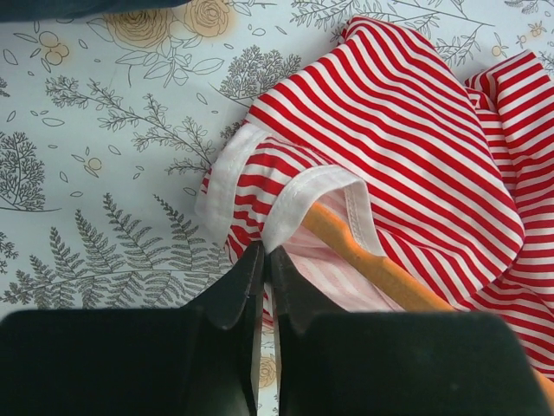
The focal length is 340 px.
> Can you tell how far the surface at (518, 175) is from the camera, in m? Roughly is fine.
0.23
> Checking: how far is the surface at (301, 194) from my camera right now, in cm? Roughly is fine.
15
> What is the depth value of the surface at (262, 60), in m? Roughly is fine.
0.22
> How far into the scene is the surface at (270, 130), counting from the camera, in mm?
198
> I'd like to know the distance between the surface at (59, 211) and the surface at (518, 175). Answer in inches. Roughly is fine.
12
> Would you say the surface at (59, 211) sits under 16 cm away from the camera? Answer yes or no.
no
